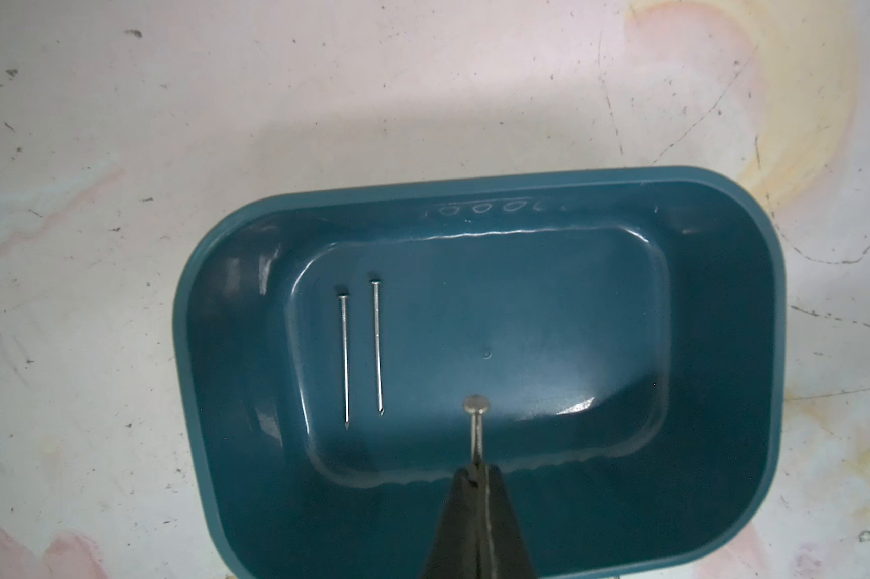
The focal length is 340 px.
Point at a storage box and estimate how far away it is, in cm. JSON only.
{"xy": [719, 365], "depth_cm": 17.7}
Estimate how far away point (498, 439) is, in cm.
21.0
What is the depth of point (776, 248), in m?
0.143
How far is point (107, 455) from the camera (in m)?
0.194
